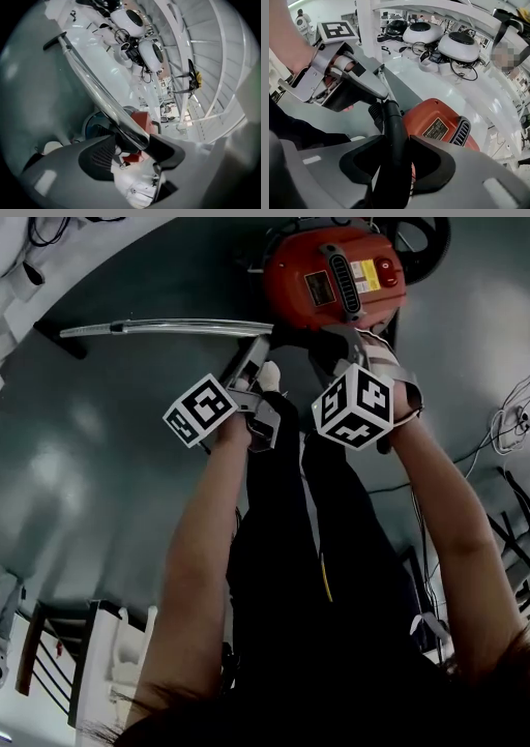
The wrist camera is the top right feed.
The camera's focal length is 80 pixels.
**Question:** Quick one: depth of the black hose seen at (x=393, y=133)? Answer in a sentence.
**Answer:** Seen from the camera, the black hose seen at (x=393, y=133) lies at a depth of 10.3 centimetres.

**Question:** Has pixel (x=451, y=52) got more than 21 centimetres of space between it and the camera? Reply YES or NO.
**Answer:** YES

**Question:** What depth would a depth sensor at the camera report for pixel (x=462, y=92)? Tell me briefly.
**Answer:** The z-distance from the camera to pixel (x=462, y=92) is 38.2 centimetres.

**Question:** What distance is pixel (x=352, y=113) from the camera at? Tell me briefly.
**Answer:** Pixel (x=352, y=113) lies at roughly 60.8 centimetres from the camera.

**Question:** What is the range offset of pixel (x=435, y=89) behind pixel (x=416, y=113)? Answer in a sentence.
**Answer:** Along the optical axis, pixel (x=435, y=89) is offset behind pixel (x=416, y=113) by 78.5 centimetres.

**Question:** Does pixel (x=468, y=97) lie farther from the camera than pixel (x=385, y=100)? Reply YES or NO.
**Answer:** YES

